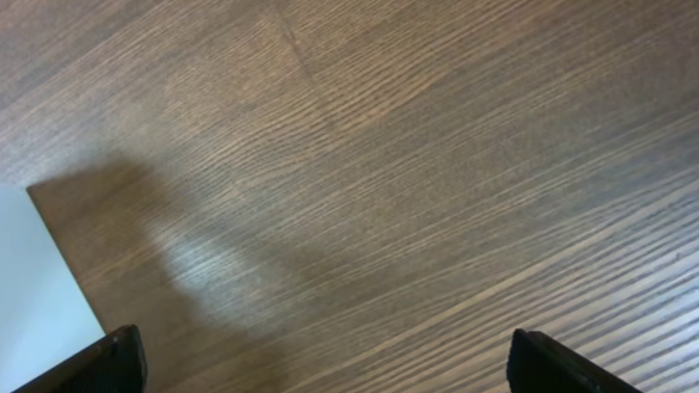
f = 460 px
Seen from the camera, the surface at (x=3, y=183) lies at a depth of 33 cm.
Taking depth into account, the surface at (x=549, y=187) and the surface at (x=650, y=341) are 10 cm apart.
The distance from the camera to the surface at (x=549, y=187) is 26 cm.
The distance from the camera to the surface at (x=431, y=383) is 28 cm.
Relative to the camera, the surface at (x=650, y=341) sits at a depth of 26 cm.
Along the camera's viewing axis, the surface at (x=21, y=254) is 29 cm out.
